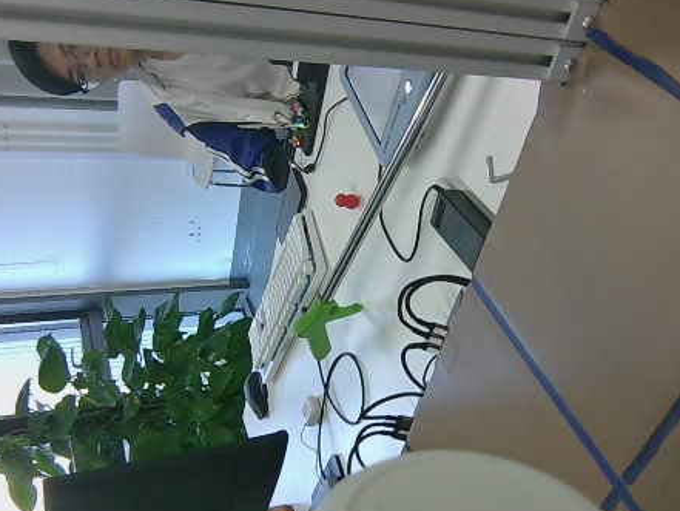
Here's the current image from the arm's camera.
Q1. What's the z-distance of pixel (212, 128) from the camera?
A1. 1644 mm or so.

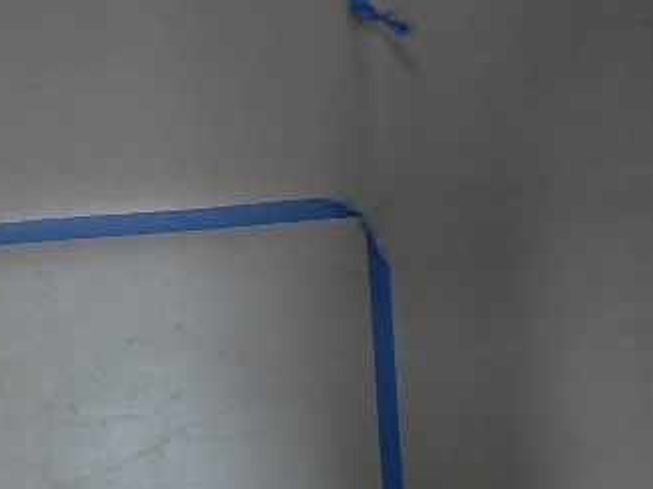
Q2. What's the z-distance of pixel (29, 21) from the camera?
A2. 424 mm or so.

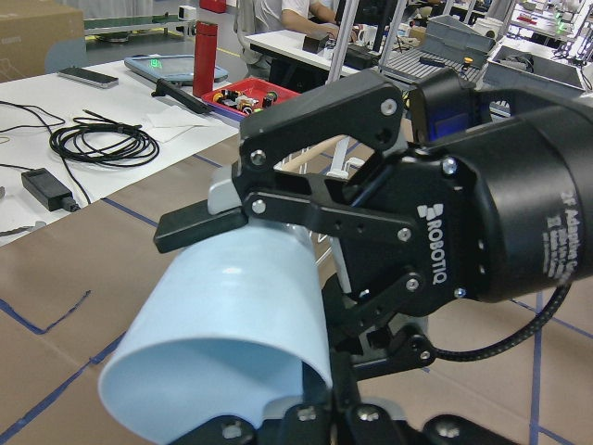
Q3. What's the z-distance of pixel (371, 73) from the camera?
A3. 155 mm or so.

